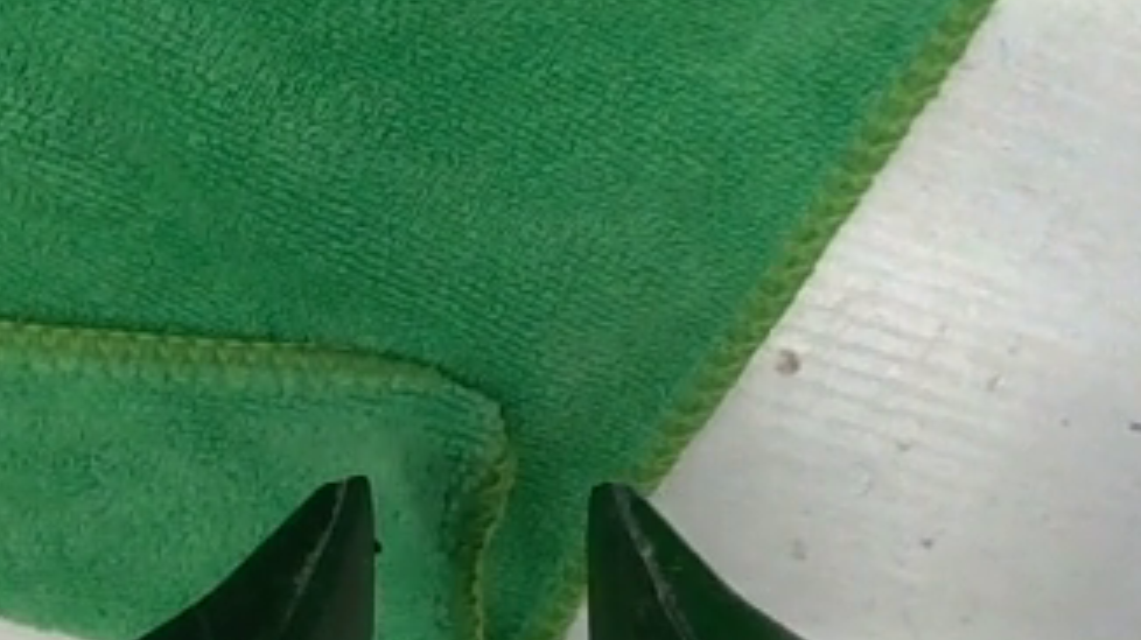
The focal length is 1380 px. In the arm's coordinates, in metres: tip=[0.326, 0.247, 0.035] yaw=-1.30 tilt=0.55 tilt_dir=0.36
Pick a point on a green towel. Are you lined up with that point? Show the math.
Green towel: pixel (61, 29)
Where the gripper would land: (487, 442)
Offset right in the image ≈ -0.048 m
Offset up in the image ≈ 0.050 m
Image right, in the arm's axes = (cos(yaw), sin(yaw)) = (cos(-1.30), sin(-1.30)) = (0.267, -0.964)
Image up, in the arm's axes = (-sin(yaw), cos(yaw)) = (0.964, 0.267)
Move = offset right × image right + offset up × image up = -0.048 × (0.267, -0.964) + 0.050 × (0.964, 0.267) = (0.035, 0.060) m
New position = tip + move = (0.326, 0.247) + (0.035, 0.060) = (0.361, 0.307) m
Length of the move = √(0.035² + 0.060²) = 0.069 m
Lined up (within 0.02 m)? 0.069 ≥ 0.02, so no
